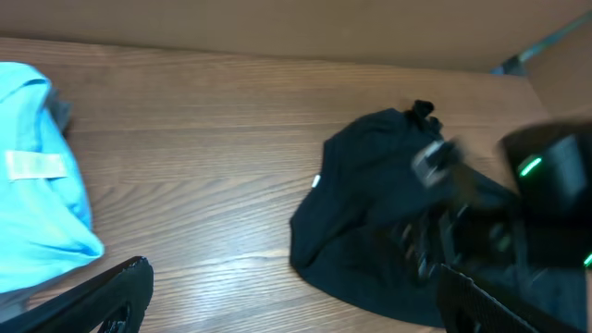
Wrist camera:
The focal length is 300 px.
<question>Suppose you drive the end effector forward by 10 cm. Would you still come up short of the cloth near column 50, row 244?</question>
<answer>yes</answer>
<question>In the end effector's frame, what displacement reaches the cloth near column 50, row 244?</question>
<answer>left: 23.5 cm / down: 11.8 cm / forward: 15.0 cm</answer>
